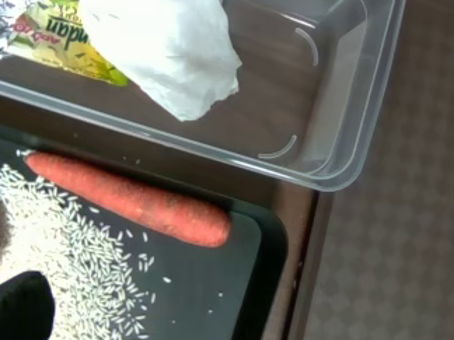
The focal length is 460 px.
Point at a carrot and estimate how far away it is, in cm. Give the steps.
Position in the image: (180, 216)
Endpoints: (33, 169), (229, 232)
Apparent size = sqrt((229 - 33)**2 + (232 - 169)**2) = 206 px
Real size ~ 13.0 cm
Distance from the camera = focal length * real size / apparent size = 460 * 13.0 / 206 = 29.0 cm
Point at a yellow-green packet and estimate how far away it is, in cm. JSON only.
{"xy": [49, 41], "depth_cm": 29.0}
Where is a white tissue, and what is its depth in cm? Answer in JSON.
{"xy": [152, 14], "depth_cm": 29.1}
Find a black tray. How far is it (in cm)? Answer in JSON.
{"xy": [224, 277], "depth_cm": 30.9}
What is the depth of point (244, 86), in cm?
32.8
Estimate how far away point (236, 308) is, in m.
0.308
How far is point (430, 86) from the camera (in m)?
0.353
